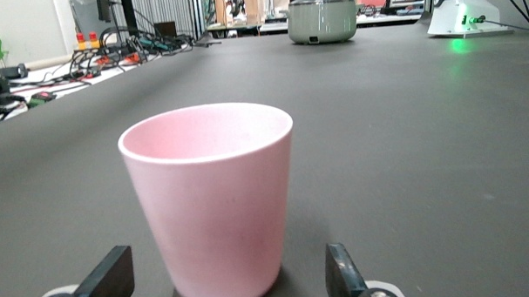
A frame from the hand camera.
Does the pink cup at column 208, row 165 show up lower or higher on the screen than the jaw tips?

higher

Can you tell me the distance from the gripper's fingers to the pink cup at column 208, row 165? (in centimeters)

~7.1 centimeters

